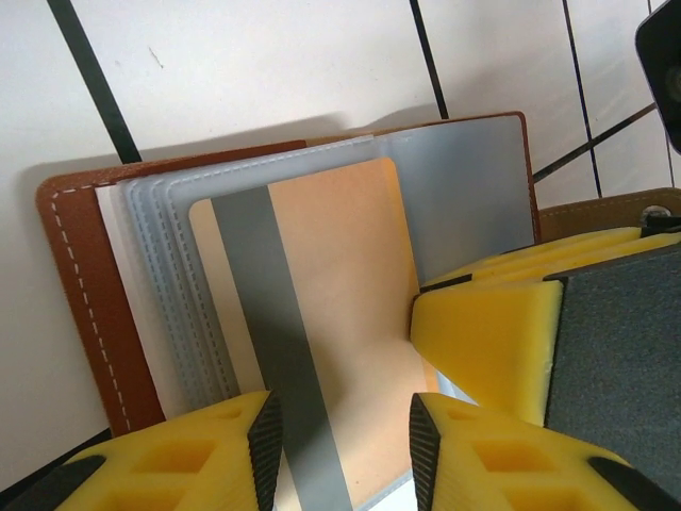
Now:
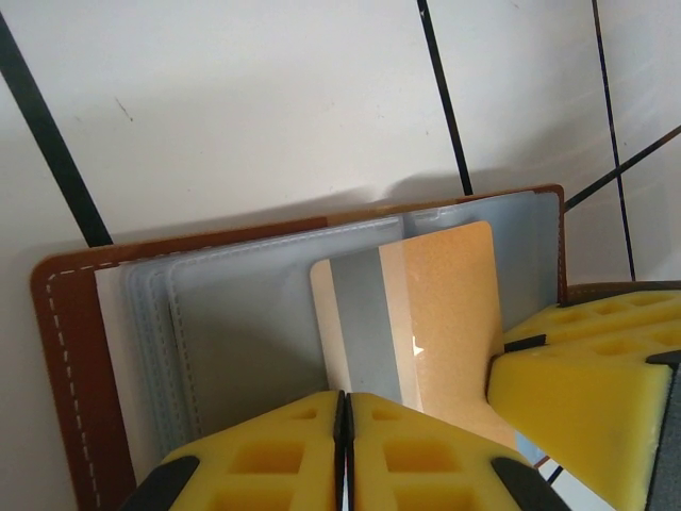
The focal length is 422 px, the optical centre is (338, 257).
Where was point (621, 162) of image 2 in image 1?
[593, 136]
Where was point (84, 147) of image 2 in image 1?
[123, 86]
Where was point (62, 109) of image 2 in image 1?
[105, 52]
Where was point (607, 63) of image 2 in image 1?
[576, 45]
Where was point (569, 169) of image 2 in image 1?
[545, 139]
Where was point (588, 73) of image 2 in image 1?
[559, 54]
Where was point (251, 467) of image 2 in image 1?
on the gripper
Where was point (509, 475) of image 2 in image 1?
on the gripper
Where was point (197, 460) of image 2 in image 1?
on the gripper
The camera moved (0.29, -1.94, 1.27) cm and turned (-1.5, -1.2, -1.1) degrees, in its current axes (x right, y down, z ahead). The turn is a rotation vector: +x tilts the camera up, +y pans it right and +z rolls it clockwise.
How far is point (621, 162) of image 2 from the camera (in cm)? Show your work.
In image 1: (593, 136)
Lens distortion: small
Corrected for the turn = (593, 136) rotated by (1.5, 1.2, 1.1) degrees = (610, 127)
Shift in y = 127 - 162 = -35 px
Pixels from centre = 127 - 257 = -130 px
Depth = (focal length * move down - pixels from centre * move ahead) / shift = (422 * (-1.94) - (-130) * 1.27) / (-35) = (-818.68 - (-165.1)) / (-35) = -653.58 / (-35) = 18.7 cm
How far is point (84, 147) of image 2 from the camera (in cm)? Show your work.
In image 1: (123, 86)
Lens distortion: small
Corrected for the turn = (123, 86) rotated by (1.5, 1.2, 1.1) degrees = (135, 71)
Shift in y = 71 - 147 = -76 px
Pixels from centre = 71 - 257 = -186 px
Depth = (focal length * move down - pixels from centre * move ahead) / shift = (422 * (-1.94) - (-186) * 1.27) / (-76) = (-818.68 - (-236.22)) / (-76) = -582.46 / (-76) = 7.7 cm
